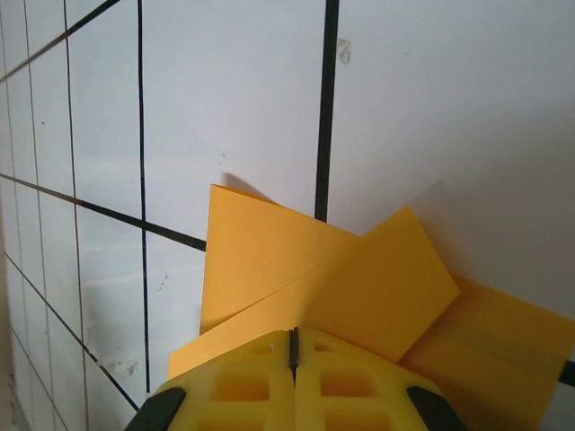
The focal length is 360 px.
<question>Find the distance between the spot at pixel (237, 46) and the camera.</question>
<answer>It's about 10.4 centimetres away.</answer>
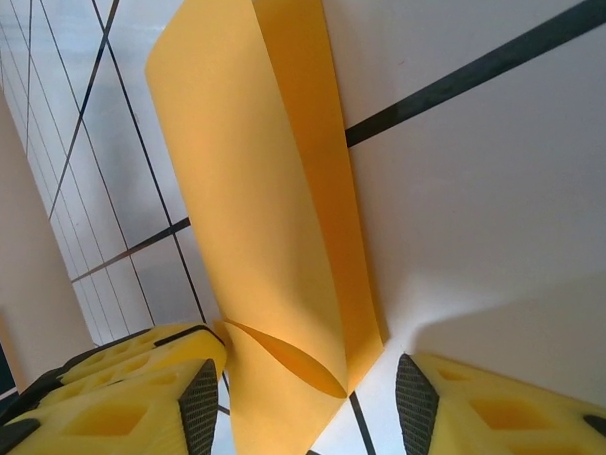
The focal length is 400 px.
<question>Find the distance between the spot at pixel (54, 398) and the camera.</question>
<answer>It's about 13.5 centimetres away.</answer>
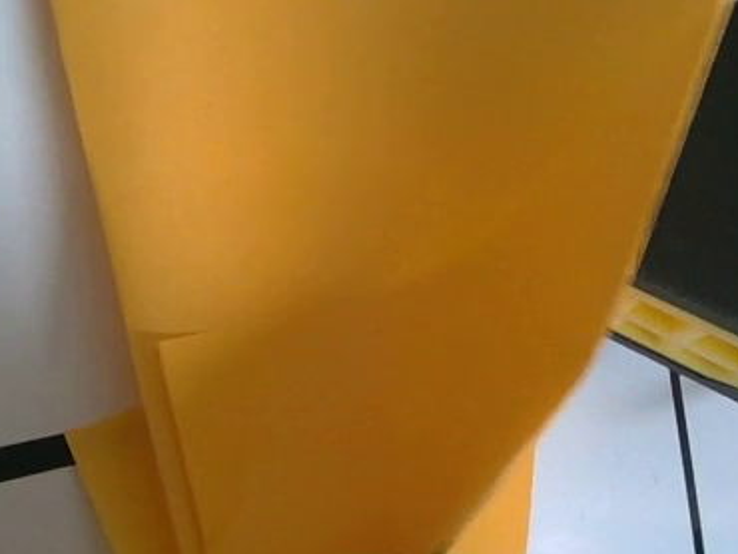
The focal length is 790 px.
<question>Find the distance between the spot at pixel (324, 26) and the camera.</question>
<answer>It's about 11.9 centimetres away.</answer>
